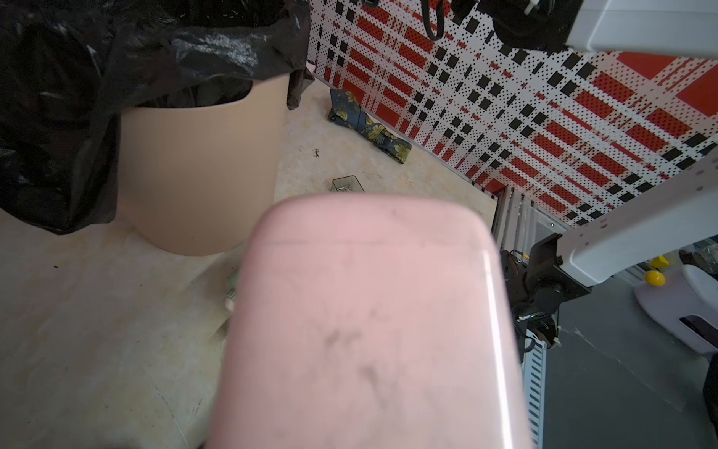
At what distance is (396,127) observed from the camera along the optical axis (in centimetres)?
72.4

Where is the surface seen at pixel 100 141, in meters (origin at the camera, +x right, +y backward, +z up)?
(-0.149, -0.150, 0.045)

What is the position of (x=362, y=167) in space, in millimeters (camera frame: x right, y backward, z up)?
(9, -548, 114)

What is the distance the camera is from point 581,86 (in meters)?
0.48

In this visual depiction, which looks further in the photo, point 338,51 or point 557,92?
point 338,51

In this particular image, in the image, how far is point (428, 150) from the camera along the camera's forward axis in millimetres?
722

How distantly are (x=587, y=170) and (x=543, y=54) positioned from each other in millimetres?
267

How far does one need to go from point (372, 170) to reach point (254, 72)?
1.305 ft

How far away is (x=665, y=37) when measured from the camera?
0.19m

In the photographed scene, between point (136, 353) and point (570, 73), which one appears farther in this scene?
point (570, 73)

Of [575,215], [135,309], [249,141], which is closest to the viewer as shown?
[249,141]

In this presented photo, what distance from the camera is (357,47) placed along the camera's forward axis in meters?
0.64

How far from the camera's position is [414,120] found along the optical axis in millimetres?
686

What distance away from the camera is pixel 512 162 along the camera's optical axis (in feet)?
2.08

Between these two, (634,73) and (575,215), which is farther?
(575,215)

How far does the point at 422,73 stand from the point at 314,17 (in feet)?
1.00

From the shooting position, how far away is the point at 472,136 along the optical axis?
64.1 cm

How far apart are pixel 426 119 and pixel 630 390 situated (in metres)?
0.67

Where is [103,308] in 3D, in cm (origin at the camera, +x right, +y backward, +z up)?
(-30.1, -30.8, -9.2)

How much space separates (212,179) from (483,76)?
57.1 centimetres

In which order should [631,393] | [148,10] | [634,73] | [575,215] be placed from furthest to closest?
[575,215] > [631,393] > [634,73] > [148,10]

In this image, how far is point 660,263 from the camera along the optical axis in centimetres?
69.3

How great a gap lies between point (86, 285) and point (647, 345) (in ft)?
3.25
